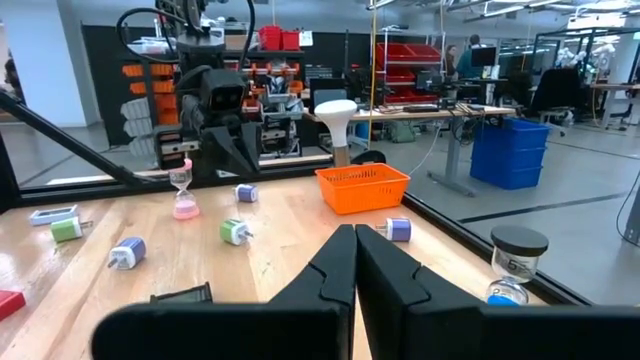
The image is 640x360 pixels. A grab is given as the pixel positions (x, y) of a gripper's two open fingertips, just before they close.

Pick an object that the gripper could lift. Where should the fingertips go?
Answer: [[379, 238], [417, 237]]

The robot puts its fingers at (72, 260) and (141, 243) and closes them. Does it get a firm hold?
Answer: No

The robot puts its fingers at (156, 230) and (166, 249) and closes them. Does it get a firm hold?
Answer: No

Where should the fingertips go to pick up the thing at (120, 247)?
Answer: [[104, 258], [150, 261]]

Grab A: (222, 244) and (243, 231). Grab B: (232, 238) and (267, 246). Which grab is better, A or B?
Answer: A

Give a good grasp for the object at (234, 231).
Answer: [[218, 233], [249, 242]]

